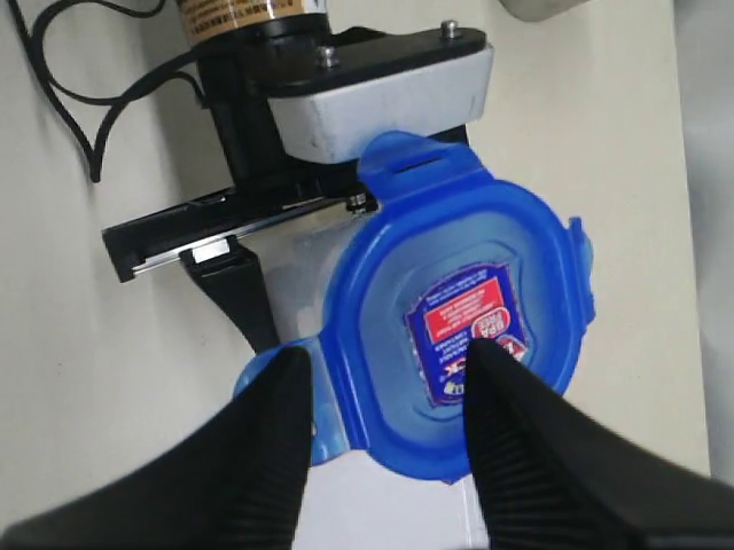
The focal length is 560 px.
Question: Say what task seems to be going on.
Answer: Grasping or handling a blue-lidded container

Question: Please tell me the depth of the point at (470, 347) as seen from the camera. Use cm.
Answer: 11.3

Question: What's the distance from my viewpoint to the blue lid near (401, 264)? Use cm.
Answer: 15.5

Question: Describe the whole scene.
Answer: Two dark gripper fingers reach in from the bottom edge toward a clear container with a bright blue lid and a printed label. Behind it is a black and white device with a black cable, and everything is set against a pale surface.

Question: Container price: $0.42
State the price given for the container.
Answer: The container's price is given as $0.42.

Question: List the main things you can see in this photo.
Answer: Blue-lidded container, black and white device, black cable, dark gripper fingers, pale surface

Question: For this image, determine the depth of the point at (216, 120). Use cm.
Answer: 21.4

